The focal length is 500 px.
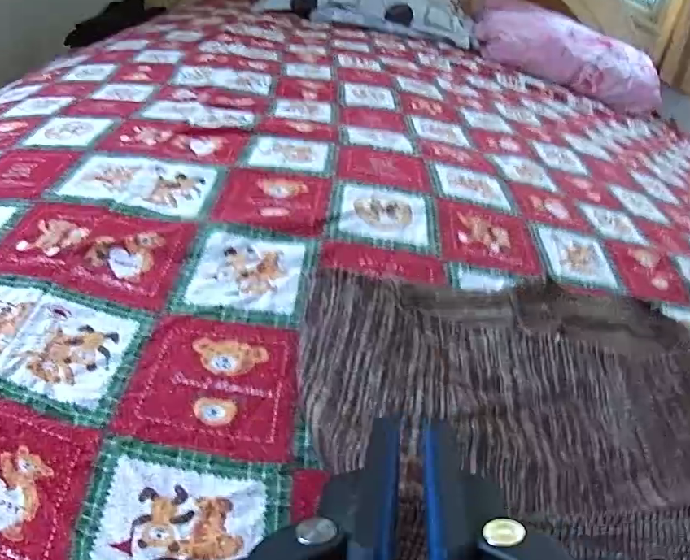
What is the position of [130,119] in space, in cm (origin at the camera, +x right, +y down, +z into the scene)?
(-25.1, -18.6, 51.9)

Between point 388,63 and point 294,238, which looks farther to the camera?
point 388,63

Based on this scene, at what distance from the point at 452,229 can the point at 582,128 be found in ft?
2.149

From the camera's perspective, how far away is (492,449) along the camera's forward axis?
239mm

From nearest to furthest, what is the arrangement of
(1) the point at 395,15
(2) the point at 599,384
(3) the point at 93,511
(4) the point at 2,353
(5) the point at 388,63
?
(3) the point at 93,511
(4) the point at 2,353
(2) the point at 599,384
(5) the point at 388,63
(1) the point at 395,15

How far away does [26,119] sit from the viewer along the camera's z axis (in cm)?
48.5

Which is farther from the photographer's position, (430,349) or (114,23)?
(114,23)

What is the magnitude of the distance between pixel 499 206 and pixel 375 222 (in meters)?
0.148

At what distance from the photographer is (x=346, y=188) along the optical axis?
443 millimetres

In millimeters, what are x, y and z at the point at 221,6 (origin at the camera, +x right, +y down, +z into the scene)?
(-388, -810, 1296)

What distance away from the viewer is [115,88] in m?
0.609

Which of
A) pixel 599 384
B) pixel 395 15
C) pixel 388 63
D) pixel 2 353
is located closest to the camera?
pixel 2 353

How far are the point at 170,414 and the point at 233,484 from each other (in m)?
0.051

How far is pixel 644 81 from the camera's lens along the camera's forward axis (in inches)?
46.93

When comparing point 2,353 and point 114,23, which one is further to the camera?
point 114,23

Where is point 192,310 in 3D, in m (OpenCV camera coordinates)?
(-0.096, 0.018, 0.302)

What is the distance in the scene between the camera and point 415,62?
39.14 inches

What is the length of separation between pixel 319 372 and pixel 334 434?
0.151ft

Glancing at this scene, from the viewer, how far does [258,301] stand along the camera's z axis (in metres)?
0.318

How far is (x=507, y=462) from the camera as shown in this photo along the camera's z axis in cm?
23.5

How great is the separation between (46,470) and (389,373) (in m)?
0.186

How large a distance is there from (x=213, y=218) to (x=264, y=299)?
10.3cm

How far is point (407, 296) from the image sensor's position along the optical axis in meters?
0.325
